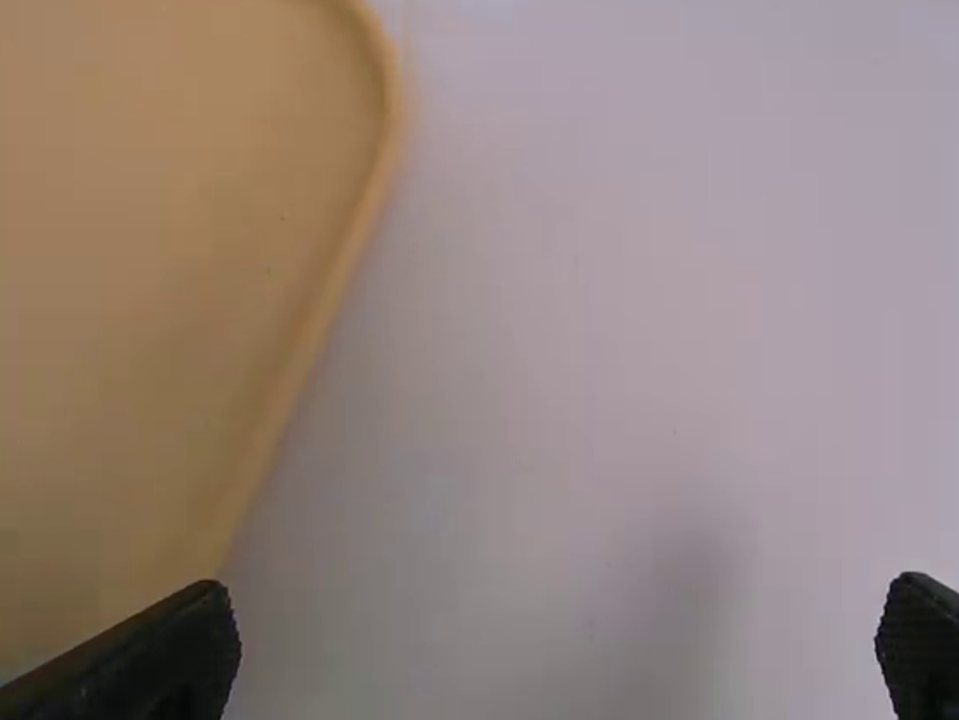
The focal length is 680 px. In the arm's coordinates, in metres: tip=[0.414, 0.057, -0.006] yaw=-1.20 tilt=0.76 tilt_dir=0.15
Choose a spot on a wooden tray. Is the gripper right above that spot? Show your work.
Wooden tray: pixel (148, 297)
Where the gripper would land: (530, 605)
Gap right in the picture: about -0.068 m
Gap up in the picture: about 0.051 m
Picture right, in the arm's axes = (cos(yaw), sin(yaw)) = (cos(-1.20), sin(-1.20)) = (0.362, -0.932)
Picture up, in the arm's axes = (-sin(yaw), cos(yaw)) = (0.932, 0.362)
Move = gap right * picture right + gap up * picture up = -0.068 * (0.362, -0.932) + 0.051 * (0.932, 0.362) = (0.023, 0.082) m
Target = tip + move = (0.414, 0.057) + (0.023, 0.082) = (0.437, 0.139) m
Length of the move = sqrt(0.023^2 + 0.082^2) = 0.085 m
Lined up (within 0.02 m)? 0.085 >= 0.02, so no
